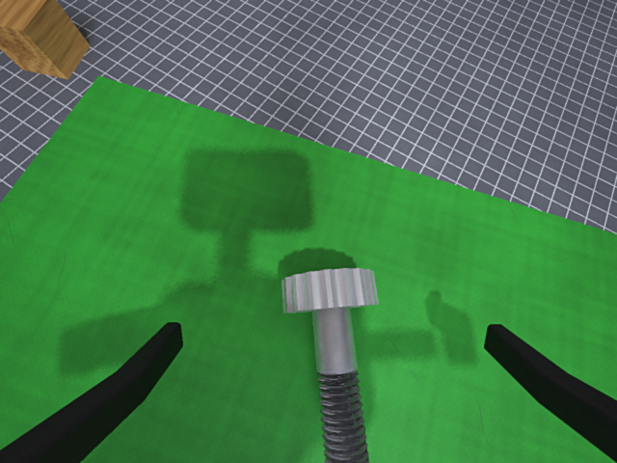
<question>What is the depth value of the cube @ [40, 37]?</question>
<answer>Its depth is about 5.6 inches.</answer>
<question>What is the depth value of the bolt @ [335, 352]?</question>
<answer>Its depth is about 3.8 inches.</answer>
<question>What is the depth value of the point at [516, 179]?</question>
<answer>Its depth is about 6.2 inches.</answer>
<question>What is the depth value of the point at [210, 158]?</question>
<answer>Its depth is about 5.9 inches.</answer>
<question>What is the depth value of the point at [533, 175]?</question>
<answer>Its depth is about 6.2 inches.</answer>
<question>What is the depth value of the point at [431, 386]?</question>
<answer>Its depth is about 4.7 inches.</answer>
